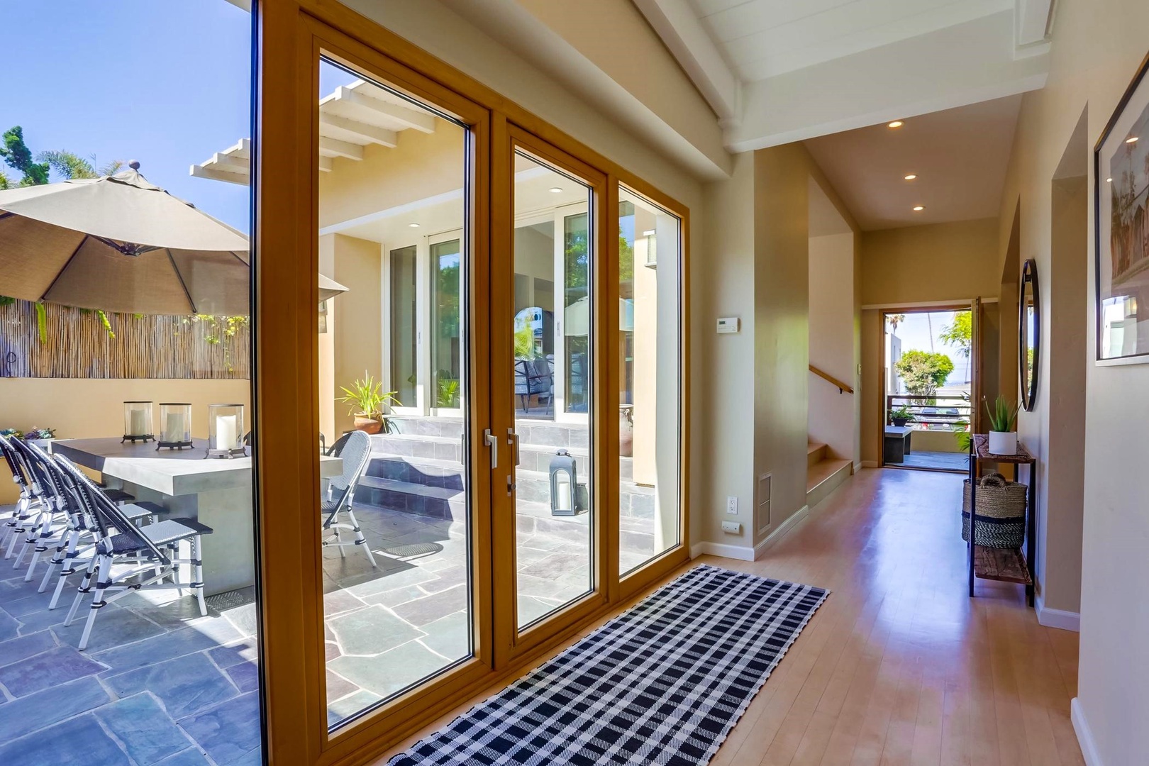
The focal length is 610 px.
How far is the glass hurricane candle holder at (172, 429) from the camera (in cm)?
159.2
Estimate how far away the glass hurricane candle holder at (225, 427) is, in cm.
161.1
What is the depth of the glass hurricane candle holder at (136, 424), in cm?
151.6
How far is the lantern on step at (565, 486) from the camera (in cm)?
292.6
